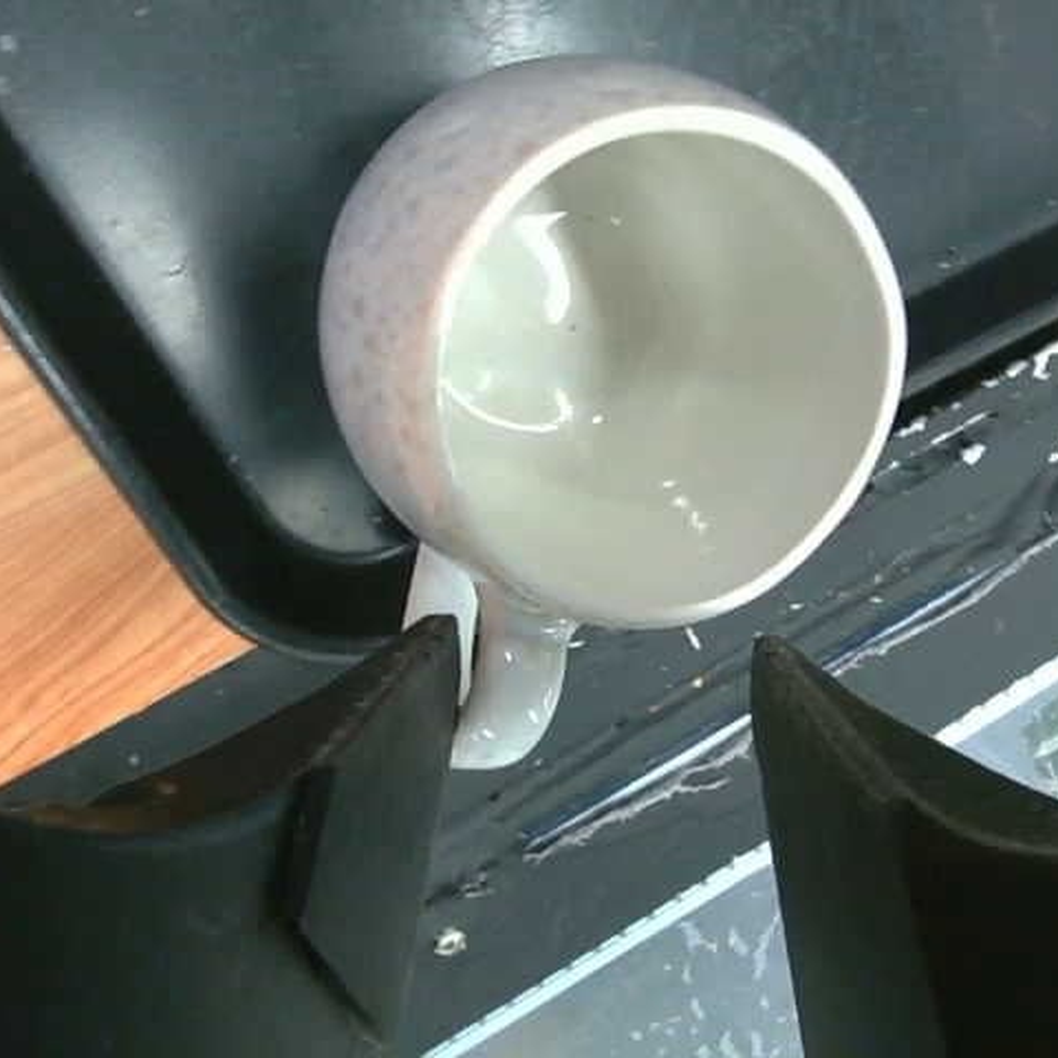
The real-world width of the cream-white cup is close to 3 in.
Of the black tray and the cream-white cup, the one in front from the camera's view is the black tray.
